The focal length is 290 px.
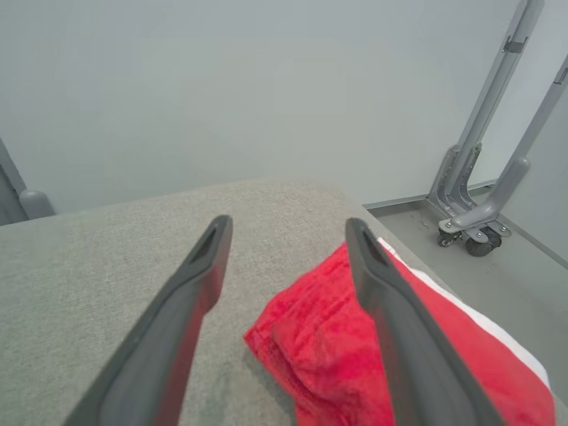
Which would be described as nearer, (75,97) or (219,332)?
(219,332)

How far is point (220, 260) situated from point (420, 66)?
2.293ft

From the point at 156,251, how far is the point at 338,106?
0.498m

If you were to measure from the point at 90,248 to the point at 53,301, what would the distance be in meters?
0.056

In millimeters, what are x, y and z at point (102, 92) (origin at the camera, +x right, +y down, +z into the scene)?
(-286, -190, 455)

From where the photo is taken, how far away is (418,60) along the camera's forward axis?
606 millimetres

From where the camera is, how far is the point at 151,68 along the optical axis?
459 mm

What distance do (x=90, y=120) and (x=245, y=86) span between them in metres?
0.264

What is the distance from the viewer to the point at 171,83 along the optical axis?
0.480 meters

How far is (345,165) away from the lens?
2.316 feet

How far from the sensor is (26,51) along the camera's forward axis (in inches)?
15.49

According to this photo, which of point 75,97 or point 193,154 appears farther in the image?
point 193,154

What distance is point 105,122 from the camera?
48.0 centimetres

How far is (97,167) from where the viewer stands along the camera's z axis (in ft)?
1.700

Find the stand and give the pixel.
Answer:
(468, 224)

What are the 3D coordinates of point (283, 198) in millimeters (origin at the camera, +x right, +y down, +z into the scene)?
(0, -17, 322)

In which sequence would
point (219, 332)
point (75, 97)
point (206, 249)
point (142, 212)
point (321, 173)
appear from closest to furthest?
point (206, 249)
point (219, 332)
point (142, 212)
point (75, 97)
point (321, 173)

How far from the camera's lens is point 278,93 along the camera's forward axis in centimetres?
55.2
